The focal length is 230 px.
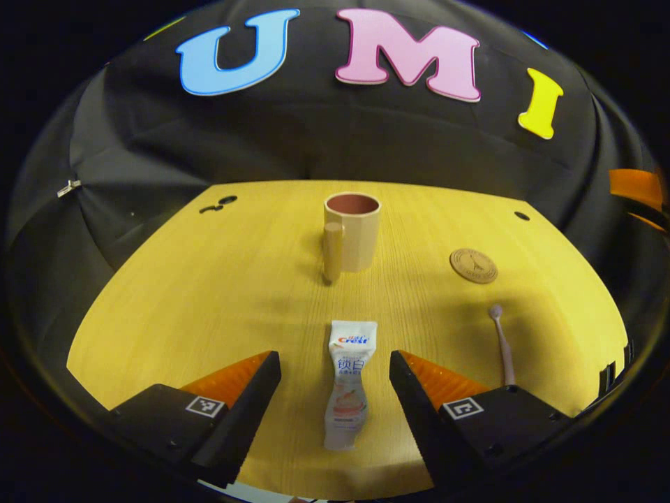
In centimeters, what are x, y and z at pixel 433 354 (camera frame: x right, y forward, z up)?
(10.7, 20.2, -12.6)

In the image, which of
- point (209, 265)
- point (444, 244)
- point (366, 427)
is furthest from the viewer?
point (444, 244)

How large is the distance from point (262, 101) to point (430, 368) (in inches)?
24.06

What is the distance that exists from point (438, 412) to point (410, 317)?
187mm

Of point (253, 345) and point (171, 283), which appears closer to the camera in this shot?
point (253, 345)

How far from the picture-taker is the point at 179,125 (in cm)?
40.9

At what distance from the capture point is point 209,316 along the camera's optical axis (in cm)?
24.1

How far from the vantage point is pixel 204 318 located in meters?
0.24

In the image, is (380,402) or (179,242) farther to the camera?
(179,242)

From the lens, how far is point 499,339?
0.20 m

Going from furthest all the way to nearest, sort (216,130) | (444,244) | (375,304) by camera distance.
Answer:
1. (216,130)
2. (444,244)
3. (375,304)

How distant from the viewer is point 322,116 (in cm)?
43.9

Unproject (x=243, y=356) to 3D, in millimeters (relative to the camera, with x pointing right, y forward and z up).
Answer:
(-99, 201, -127)

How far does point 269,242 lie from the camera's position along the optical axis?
370 mm

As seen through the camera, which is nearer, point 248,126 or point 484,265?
point 484,265

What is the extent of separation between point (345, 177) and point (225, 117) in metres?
0.38

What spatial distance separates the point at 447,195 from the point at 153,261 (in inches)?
28.40

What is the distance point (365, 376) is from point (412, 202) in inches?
17.66

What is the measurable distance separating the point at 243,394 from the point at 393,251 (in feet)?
1.02

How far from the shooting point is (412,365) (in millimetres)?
117

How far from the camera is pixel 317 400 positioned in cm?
16.5

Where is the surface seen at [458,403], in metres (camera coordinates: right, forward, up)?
(0.053, 0.063, -0.073)

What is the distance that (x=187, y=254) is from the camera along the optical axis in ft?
1.11
